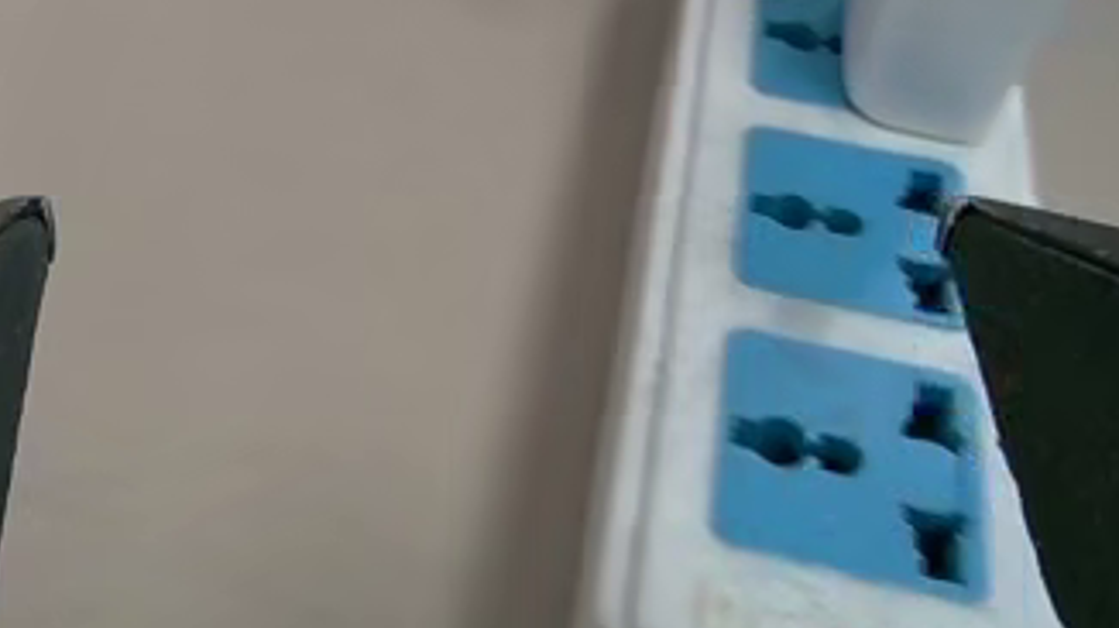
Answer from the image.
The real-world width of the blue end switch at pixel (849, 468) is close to 1.3 inches.
